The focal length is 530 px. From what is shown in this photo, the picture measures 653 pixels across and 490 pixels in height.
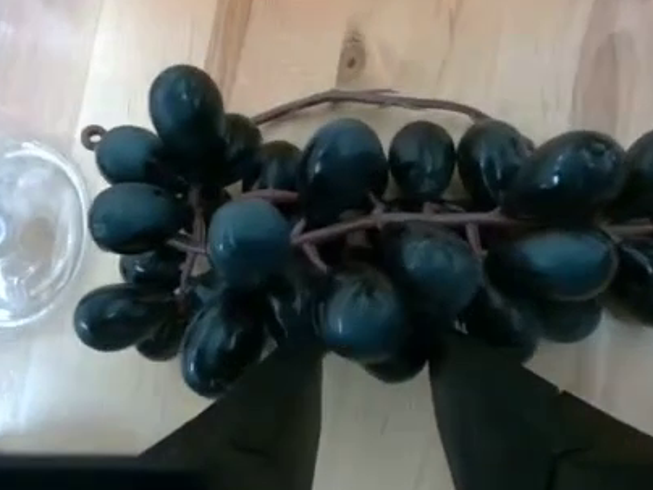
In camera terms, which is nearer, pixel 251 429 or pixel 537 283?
pixel 251 429

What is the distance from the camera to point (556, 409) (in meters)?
0.068

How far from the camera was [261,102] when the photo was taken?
160 mm

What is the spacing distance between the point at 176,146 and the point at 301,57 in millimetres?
56

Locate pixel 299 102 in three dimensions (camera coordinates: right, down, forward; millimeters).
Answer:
(-8, -42, 154)

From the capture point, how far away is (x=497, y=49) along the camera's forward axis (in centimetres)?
14.2

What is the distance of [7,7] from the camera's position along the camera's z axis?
0.193m

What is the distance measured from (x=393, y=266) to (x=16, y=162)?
150 mm

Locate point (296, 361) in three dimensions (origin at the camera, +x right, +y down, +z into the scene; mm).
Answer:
(-5, 19, 85)

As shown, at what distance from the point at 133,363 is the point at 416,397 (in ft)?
0.284

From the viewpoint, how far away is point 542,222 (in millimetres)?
106

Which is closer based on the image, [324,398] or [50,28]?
[324,398]

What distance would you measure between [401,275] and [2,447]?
152 millimetres

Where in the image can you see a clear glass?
(21, 248)

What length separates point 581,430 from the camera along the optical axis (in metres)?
0.063

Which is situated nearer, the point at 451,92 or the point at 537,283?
the point at 537,283

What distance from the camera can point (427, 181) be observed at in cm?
12.2

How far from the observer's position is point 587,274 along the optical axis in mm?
98
